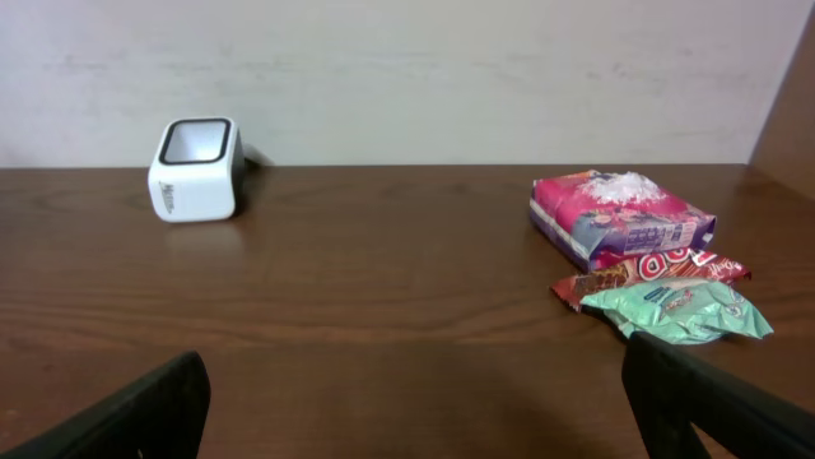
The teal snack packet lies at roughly 0.31 m from the camera.
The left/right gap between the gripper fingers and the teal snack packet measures 0.21 m right.
